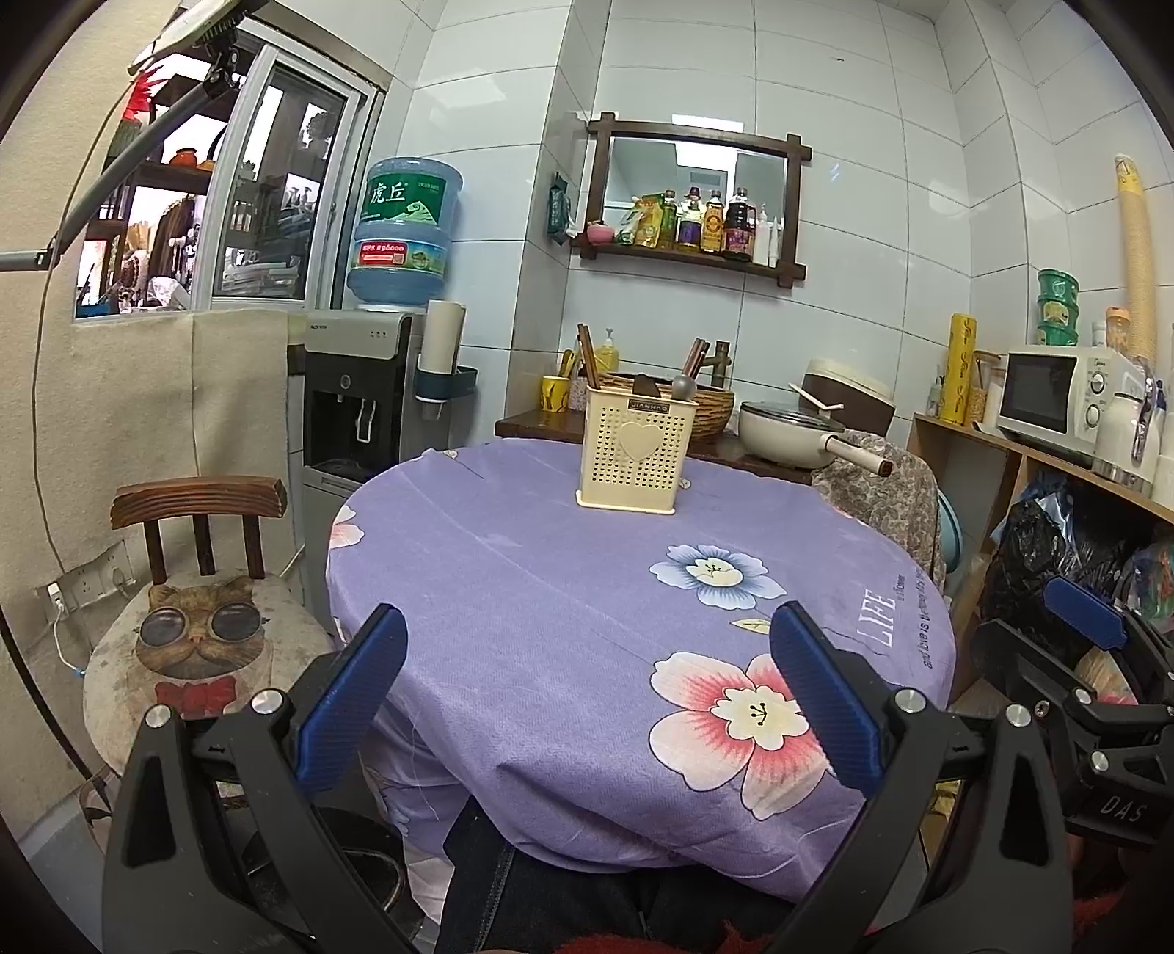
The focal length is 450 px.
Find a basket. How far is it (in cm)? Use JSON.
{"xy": [633, 439], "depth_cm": 56.9}
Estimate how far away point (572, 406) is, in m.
1.40
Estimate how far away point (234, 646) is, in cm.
33.3
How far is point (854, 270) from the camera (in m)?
1.21
